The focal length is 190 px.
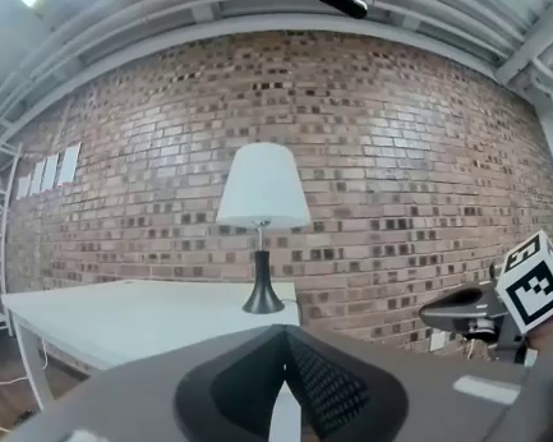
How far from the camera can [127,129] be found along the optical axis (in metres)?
0.957

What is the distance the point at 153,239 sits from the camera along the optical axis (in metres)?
0.842

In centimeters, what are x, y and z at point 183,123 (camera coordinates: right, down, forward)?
(-50.6, -53.4, 93.6)

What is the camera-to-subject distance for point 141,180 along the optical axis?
894 millimetres

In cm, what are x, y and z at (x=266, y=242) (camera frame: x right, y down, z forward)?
(-4.4, 9.0, 82.0)

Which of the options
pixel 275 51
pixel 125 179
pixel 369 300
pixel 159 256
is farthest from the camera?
pixel 275 51

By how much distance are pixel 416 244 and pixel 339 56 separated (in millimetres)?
1207

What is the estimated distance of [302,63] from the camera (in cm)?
97.7

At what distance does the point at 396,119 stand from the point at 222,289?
3.949 feet

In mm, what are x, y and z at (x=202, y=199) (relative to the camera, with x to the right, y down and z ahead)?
(-343, -99, 862)

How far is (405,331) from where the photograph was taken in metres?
0.725

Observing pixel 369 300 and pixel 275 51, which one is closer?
pixel 369 300

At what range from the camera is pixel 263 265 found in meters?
0.425

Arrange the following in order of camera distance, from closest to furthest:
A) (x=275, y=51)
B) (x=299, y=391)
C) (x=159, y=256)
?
(x=299, y=391), (x=159, y=256), (x=275, y=51)

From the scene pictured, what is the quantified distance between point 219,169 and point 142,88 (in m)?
0.916

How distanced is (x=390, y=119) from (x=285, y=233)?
84.8cm

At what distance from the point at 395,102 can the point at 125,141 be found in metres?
1.593

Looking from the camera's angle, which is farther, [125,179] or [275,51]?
[275,51]

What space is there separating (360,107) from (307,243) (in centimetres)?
78.7

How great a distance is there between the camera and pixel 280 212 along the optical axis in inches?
13.61

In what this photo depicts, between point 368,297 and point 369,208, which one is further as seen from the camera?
point 369,208

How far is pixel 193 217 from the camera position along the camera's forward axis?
0.850m

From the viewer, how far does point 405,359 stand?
0.053m
